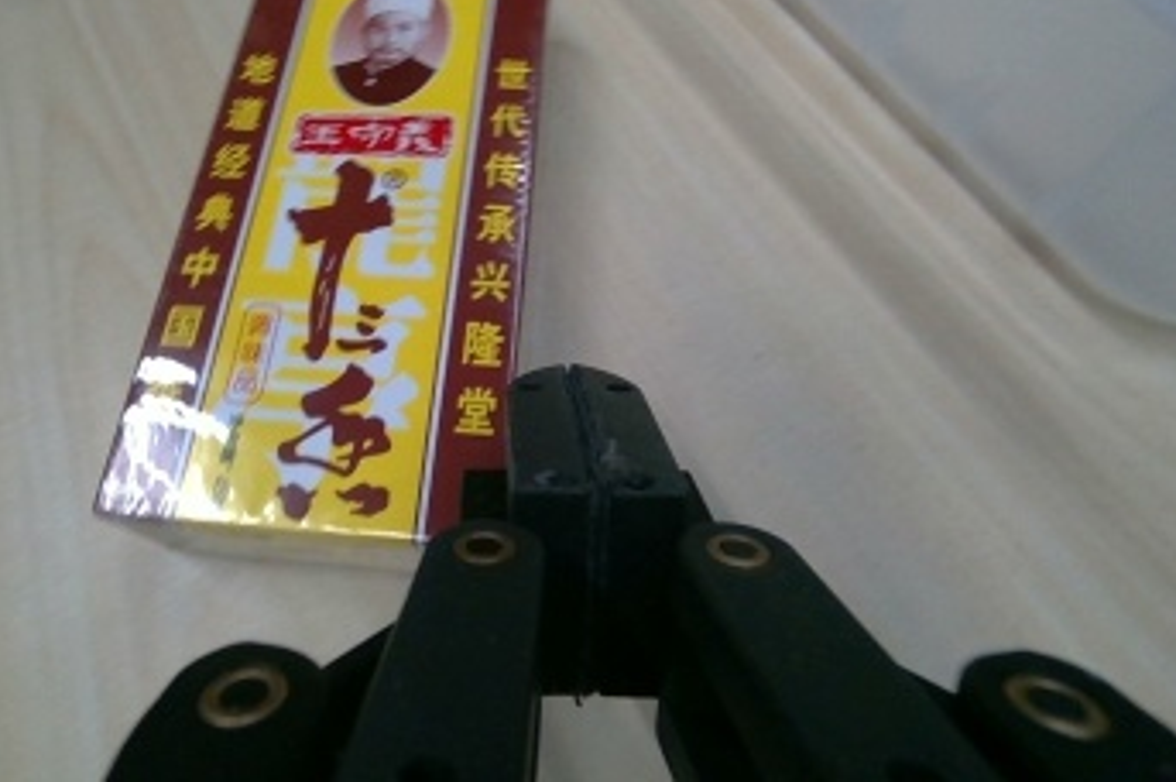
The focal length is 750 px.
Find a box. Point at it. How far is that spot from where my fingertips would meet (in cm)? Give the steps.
Where the fingertips would meet: at (551, 413), depth: about 11.2 cm
Box: at (313, 413), depth: about 11.5 cm
Ahead = object depth - fingertip depth = 11.5 - 11.2 = 0.3 cm
Right of the fingertips: about -3.6 cm
Down from the fingertips: about 0.0 cm
Total distance = sqrt(ahead^2 + right^2 + down^2) = sqrt(0.3^2 + (-3.6)^2 + 0.0^2) = 3.6 cm
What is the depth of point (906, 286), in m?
0.14
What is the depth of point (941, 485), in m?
0.12
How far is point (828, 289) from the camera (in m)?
0.14
